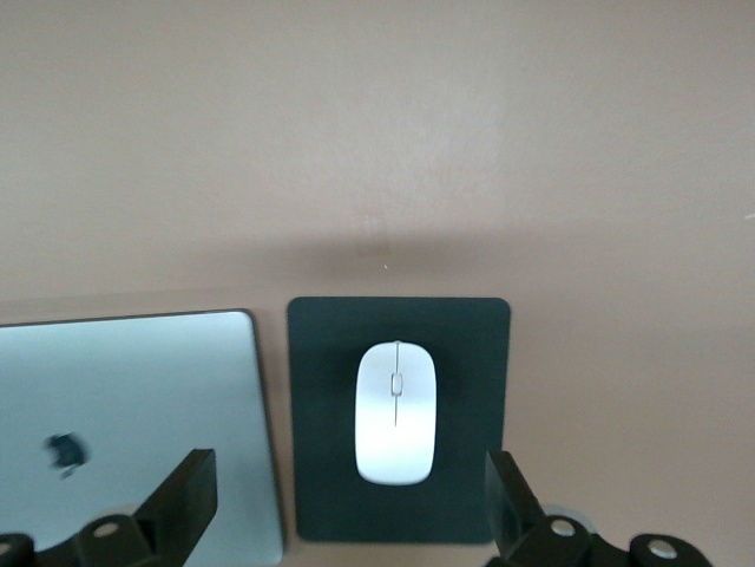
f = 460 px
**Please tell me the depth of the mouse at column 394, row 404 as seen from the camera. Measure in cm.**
32.8

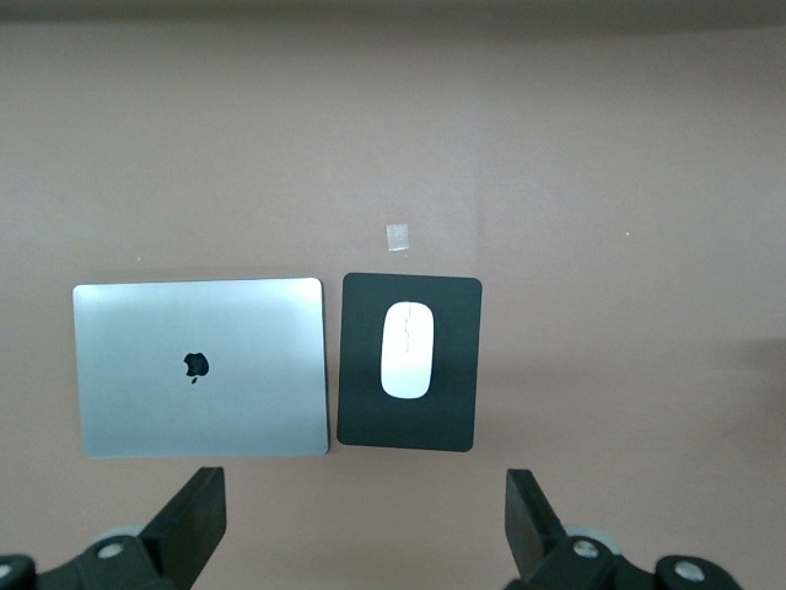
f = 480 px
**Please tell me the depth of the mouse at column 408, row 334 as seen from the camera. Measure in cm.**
56.2

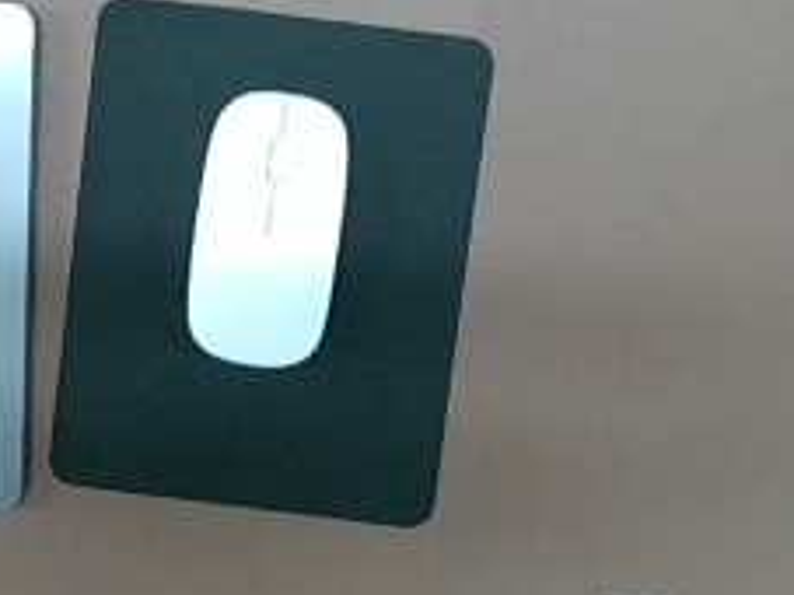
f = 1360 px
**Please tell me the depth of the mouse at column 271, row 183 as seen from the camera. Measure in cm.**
56.2

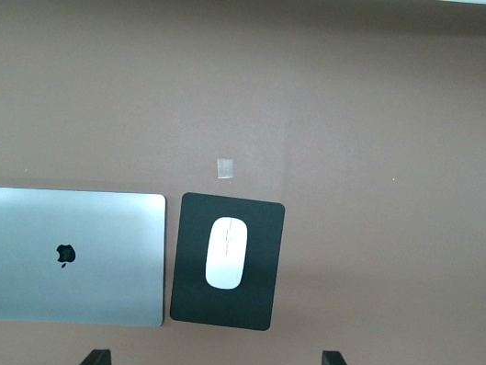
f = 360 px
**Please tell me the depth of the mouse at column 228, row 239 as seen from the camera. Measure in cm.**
56.5

